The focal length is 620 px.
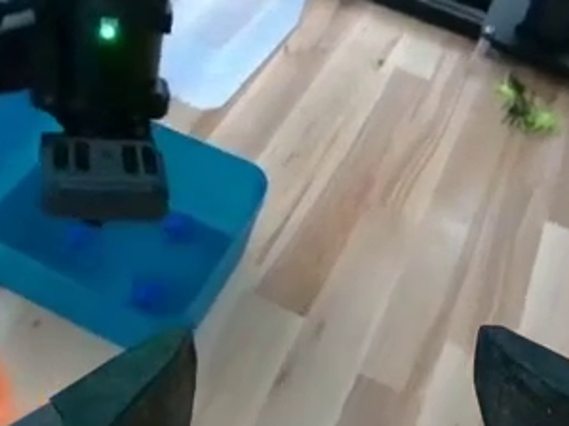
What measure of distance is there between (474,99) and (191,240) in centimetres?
30.3

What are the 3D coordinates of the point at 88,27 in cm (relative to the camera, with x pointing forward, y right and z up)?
(27.2, -8.5, 8.0)

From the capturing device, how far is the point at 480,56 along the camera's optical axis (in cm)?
61.1

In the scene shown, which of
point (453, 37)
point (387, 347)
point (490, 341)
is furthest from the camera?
point (453, 37)

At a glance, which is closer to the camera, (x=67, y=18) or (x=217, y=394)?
(x=67, y=18)

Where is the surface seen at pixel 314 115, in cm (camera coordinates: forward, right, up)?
(52.5, 2.6, 8.2)

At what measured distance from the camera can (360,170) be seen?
0.489m

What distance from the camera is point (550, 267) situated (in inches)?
17.73

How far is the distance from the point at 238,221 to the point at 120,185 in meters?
0.158

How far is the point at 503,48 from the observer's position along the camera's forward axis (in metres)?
0.604

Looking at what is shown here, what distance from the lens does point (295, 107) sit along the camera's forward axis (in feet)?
1.728

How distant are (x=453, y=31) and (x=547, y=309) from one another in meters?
0.323

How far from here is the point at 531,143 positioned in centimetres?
53.7

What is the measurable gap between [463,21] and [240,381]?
1.448 feet

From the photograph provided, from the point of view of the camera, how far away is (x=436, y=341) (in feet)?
1.304

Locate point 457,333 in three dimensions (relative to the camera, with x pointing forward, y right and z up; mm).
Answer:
(403, 114, -80)

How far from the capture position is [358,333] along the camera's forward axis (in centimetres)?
39.3

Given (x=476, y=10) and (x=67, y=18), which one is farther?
(x=476, y=10)

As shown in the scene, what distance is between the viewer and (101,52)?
0.277m

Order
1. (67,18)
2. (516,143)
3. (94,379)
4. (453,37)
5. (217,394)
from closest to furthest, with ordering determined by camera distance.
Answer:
(94,379)
(67,18)
(217,394)
(516,143)
(453,37)

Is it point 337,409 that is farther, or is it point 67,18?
point 337,409

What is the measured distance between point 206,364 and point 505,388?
0.291m

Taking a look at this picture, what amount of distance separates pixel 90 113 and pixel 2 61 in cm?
4.5
